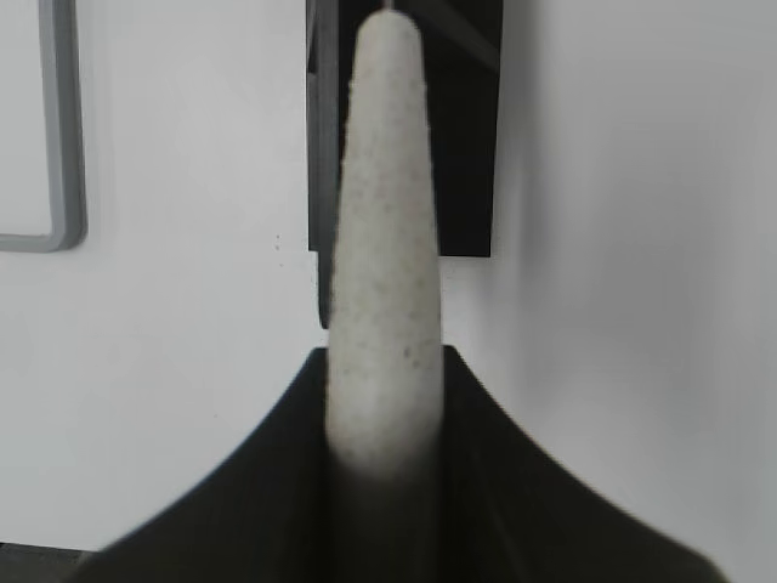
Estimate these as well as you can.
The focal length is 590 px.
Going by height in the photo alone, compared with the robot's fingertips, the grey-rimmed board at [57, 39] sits higher.
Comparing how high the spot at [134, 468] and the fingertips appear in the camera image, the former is lower.
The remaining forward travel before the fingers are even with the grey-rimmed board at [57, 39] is 16.9cm.
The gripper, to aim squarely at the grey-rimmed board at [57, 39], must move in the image up.
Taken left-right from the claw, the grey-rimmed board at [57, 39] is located 13.2cm to the left.
